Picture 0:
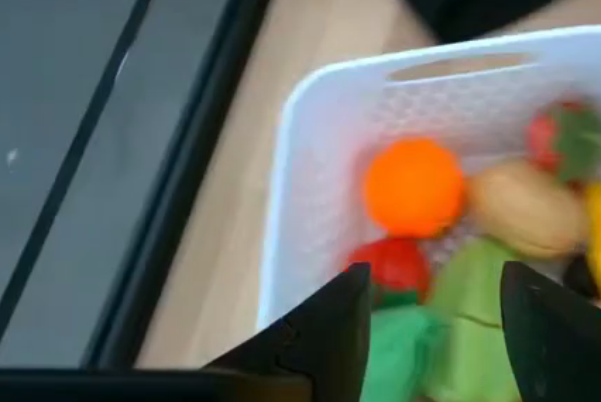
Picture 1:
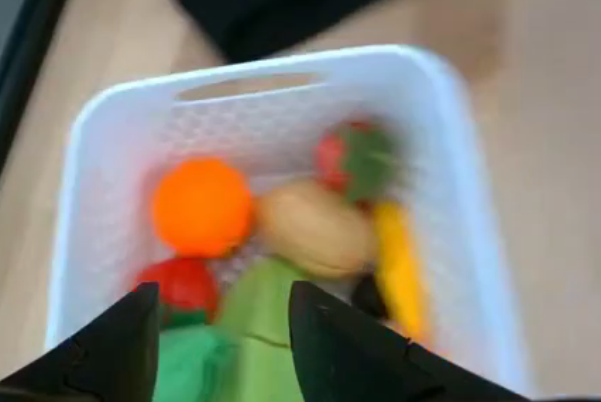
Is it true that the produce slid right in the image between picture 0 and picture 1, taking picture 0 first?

No

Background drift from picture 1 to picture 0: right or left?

Right

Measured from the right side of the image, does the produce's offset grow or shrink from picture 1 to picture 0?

Shrink

